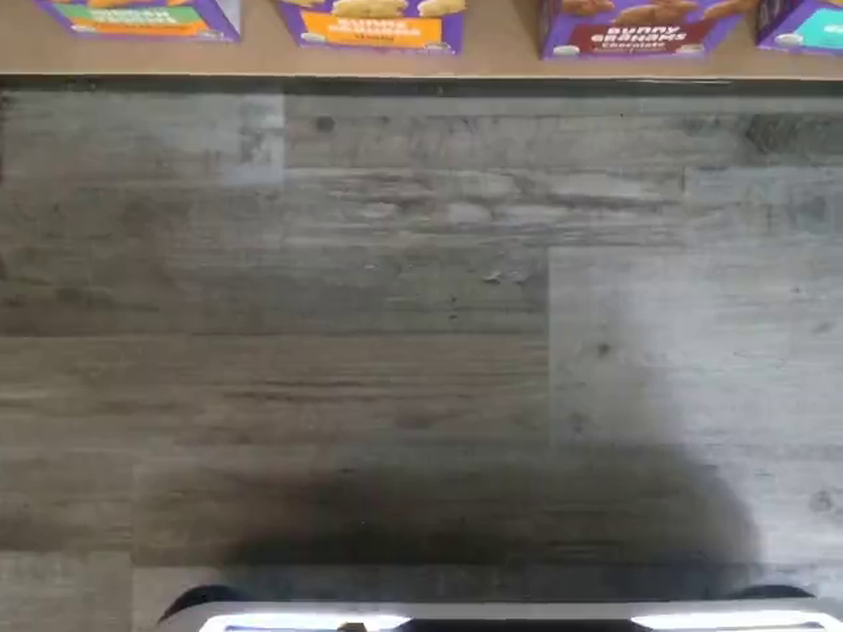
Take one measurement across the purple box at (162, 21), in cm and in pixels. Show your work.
True span ≈ 14.1 cm
Endpoints: (59, 21), (240, 21)
Span in the image = 240 - 59 = 181 px
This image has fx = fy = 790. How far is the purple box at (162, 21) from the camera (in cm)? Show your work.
Distance from the camera = focal length × true span / span in the image = 790 × 14.1 / 181 = 61.5 cm
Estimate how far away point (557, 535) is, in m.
0.74
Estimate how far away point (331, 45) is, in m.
0.66
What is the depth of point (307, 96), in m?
0.75
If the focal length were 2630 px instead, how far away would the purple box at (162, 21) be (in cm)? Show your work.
Distance from the camera = focal length × true span / span in the image = 2630 × 14.1 / 181 = 204.9 cm
